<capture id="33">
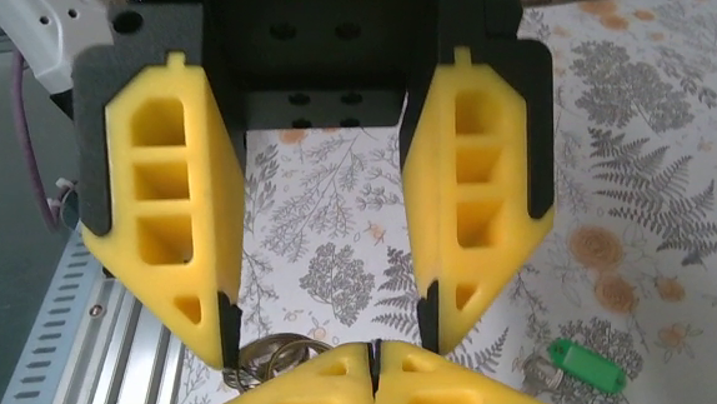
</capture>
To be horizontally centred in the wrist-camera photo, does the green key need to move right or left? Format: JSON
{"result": "left"}
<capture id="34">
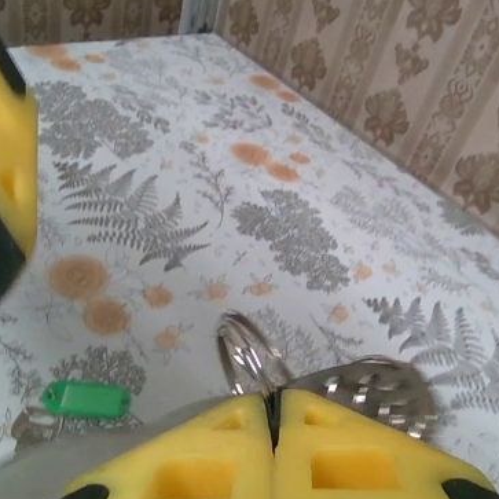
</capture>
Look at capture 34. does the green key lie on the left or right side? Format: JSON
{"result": "left"}
